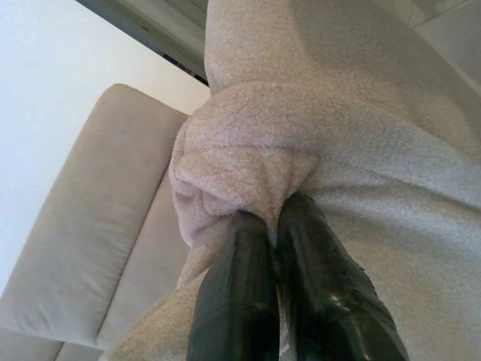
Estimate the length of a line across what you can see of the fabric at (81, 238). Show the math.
Real span ≈ 59.7 cm
Edges: (42, 336), (141, 93)
Span in the image = √((141 - 42)² + (336 - 93)²) = 262 px
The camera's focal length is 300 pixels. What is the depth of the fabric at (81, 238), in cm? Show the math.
Depth = focal length × real span / span in the image = 300 × 59.7 / 262 = 68.4 cm
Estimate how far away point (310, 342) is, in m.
0.06
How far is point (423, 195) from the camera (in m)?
0.10
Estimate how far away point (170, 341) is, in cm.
7.4
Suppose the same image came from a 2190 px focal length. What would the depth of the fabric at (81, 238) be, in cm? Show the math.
Depth = focal length × real span / span in the image = 2190 × 59.7 / 262 = 499.0 cm
